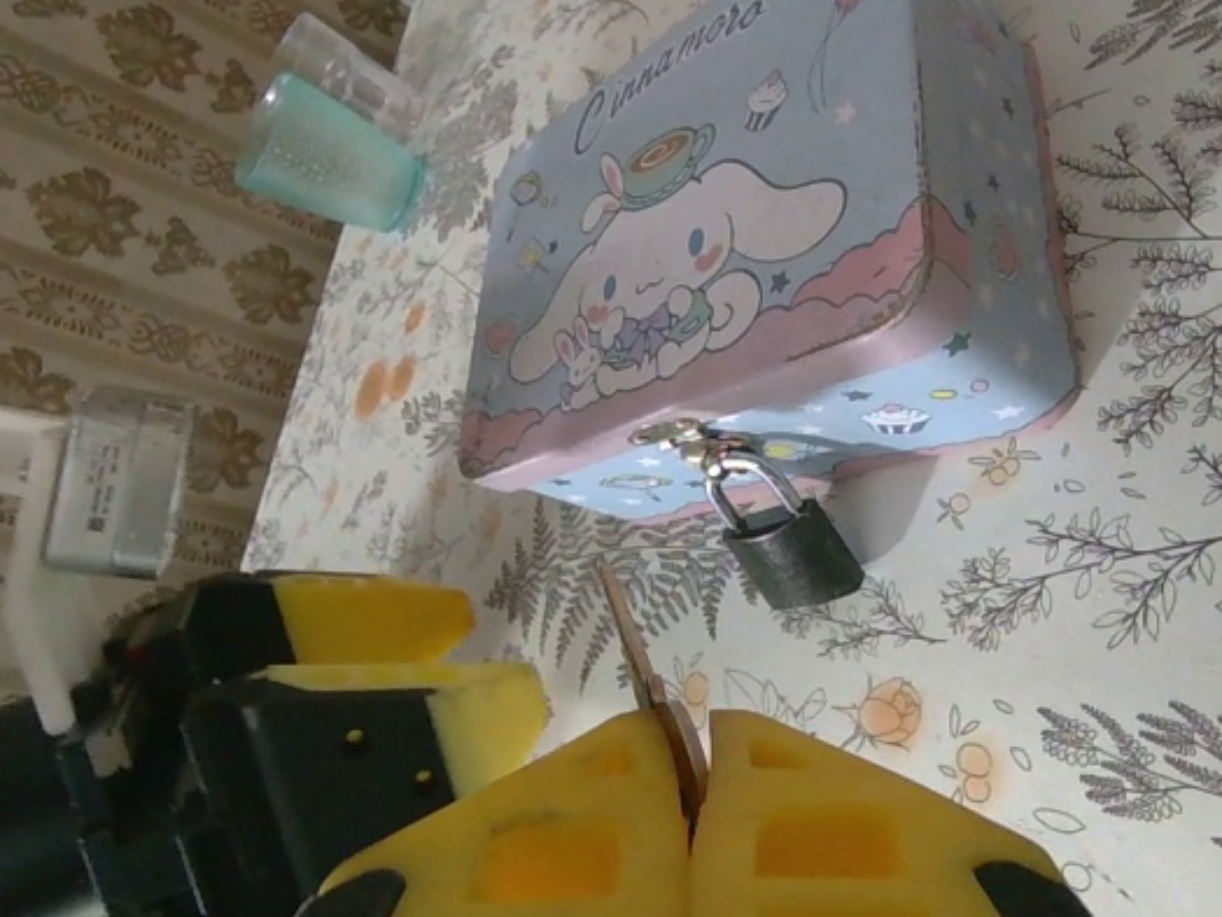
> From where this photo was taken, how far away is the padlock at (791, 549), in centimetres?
23.5 cm
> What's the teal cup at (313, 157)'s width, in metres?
0.069 m
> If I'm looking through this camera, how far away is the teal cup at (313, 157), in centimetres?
55.3 cm
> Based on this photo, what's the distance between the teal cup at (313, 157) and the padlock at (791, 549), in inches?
17.6 in
